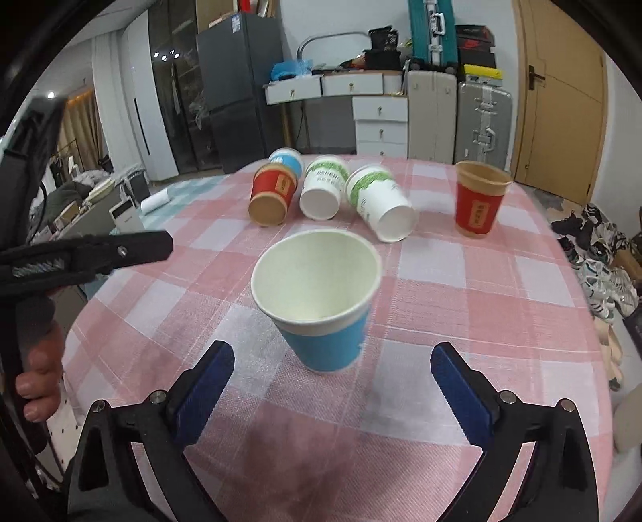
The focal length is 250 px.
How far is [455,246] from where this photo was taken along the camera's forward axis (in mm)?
271

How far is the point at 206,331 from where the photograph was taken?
8.40 inches

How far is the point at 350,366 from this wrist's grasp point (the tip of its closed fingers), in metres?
0.059

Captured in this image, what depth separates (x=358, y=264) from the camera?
0.491ft

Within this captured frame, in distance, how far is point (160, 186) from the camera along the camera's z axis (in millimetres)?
2297

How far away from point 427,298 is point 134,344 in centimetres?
31.4

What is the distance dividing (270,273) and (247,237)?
0.664 feet

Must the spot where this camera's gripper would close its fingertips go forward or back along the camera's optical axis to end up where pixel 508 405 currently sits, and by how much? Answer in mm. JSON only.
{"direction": "back", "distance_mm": 70}

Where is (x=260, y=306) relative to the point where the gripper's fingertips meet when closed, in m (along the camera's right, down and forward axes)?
(-0.037, -0.022, -0.010)

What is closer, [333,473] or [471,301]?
[333,473]

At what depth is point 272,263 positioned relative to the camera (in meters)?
0.151

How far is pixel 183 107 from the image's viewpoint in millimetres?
1623

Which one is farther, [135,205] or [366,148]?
[366,148]

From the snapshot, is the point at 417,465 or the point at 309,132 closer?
the point at 417,465

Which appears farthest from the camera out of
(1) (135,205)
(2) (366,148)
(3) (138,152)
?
(3) (138,152)

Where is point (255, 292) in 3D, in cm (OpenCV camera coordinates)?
(-4.1, 0.8, 12.7)

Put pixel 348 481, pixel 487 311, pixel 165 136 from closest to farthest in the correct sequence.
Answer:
pixel 348 481, pixel 487 311, pixel 165 136

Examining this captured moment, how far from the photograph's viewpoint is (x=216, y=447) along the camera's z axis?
0.132 m

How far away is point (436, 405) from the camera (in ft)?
0.477

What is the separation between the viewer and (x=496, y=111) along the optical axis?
0.947 meters

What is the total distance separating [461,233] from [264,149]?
1819mm

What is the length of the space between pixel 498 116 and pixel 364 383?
1.616 m

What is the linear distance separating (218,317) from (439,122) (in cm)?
156.9

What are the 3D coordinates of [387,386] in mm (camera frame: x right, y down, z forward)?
(40, 78, 162)

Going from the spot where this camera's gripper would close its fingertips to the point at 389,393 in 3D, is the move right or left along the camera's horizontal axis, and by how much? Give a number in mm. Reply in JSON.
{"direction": "right", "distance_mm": 39}

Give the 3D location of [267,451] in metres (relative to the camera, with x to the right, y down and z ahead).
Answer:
(-0.044, 0.117, 0.132)
